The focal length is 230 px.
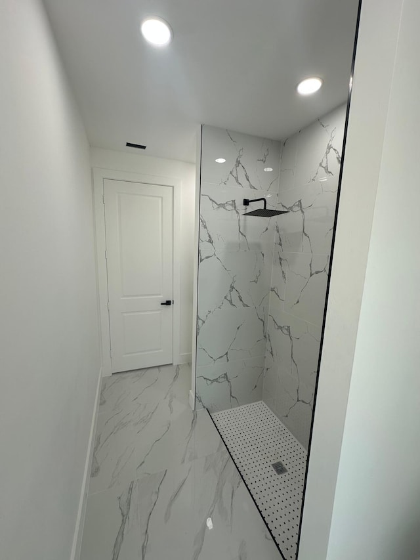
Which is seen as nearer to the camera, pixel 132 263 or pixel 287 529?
pixel 287 529

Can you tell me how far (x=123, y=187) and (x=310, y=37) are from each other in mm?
1971

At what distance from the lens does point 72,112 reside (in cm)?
140

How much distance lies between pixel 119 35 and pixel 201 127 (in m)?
0.85

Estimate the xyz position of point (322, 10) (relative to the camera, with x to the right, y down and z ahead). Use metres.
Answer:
(0.45, -1.08, 0.91)

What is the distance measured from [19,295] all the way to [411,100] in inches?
45.4

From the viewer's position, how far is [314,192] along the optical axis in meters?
1.72

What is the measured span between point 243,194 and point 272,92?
723 millimetres

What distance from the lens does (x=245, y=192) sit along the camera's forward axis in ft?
6.52

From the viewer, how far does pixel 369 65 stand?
595mm

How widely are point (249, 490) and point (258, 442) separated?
40 cm

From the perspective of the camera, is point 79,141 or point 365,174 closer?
point 365,174

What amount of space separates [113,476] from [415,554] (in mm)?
1675

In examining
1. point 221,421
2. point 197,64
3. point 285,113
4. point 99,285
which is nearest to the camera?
point 197,64

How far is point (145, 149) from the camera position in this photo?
2270 millimetres

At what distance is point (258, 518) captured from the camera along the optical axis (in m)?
1.33

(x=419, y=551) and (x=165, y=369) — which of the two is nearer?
(x=419, y=551)

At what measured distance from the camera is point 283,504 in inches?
55.4

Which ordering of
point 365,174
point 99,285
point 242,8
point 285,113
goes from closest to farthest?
point 365,174 → point 242,8 → point 285,113 → point 99,285

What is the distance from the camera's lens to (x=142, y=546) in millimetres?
1184

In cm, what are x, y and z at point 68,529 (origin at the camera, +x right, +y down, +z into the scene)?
(-63, 112, 101)

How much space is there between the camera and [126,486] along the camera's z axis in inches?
57.9

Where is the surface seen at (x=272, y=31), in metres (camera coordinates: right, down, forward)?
(0.27, -1.10, 1.00)
